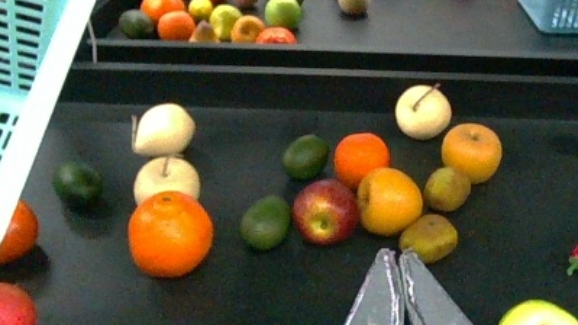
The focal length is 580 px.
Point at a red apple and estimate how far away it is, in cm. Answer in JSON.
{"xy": [326, 215], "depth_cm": 69.4}
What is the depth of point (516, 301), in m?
0.647
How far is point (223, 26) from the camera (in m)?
1.260
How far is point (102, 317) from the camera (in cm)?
62.4
